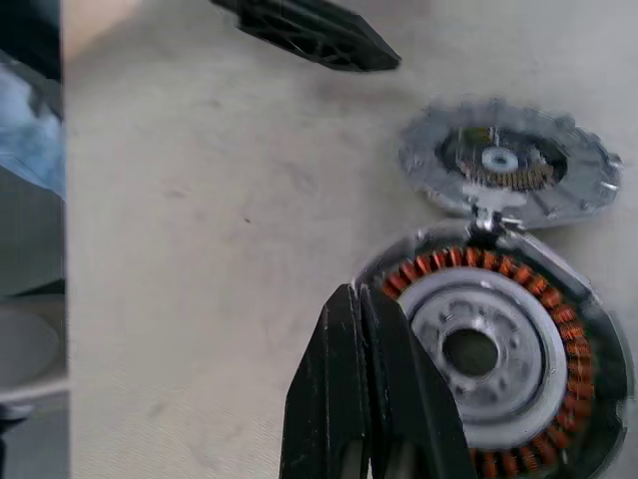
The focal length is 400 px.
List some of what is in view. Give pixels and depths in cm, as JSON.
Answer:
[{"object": "housing", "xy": [496, 371], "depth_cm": 11.7}, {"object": "rotor", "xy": [478, 352], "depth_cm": 11.9}]

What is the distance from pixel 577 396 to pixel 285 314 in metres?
0.098

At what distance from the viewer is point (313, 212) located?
17.5 cm

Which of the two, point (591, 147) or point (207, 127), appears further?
point (207, 127)

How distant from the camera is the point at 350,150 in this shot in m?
0.189

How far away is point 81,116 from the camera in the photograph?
235 mm

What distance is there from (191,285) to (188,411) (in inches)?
1.96

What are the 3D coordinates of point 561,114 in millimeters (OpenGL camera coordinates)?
(116, 60, -189)

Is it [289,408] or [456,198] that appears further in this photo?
[456,198]

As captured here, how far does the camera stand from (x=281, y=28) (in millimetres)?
180

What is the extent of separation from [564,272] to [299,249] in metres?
0.097

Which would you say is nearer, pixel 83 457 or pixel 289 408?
pixel 289 408

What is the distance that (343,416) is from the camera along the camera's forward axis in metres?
0.061

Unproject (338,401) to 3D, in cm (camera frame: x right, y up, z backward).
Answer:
(0.3, -2.6, -6.3)

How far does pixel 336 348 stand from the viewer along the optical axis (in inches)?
2.86

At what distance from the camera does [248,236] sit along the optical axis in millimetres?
173

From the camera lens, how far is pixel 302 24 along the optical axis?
175 millimetres

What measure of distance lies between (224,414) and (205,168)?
114mm
